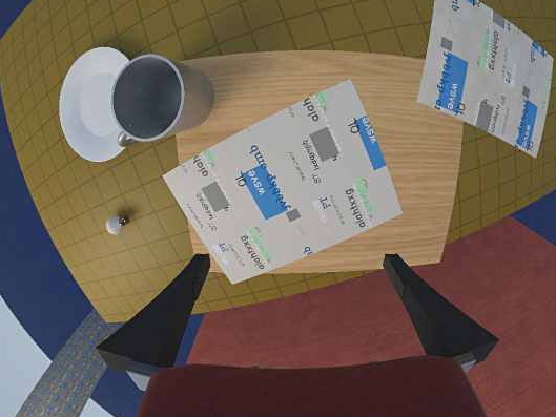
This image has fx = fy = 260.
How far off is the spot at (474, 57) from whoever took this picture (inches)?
Close to 10.5 inches.
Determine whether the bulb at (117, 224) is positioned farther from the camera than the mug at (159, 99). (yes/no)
yes
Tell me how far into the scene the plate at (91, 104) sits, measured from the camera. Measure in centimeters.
Somewhere near 32.0 centimeters.
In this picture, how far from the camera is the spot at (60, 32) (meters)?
I'd estimate 0.271 meters.
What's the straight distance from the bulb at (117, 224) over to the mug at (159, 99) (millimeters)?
approx 208 millimeters
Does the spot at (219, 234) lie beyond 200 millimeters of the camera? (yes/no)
yes
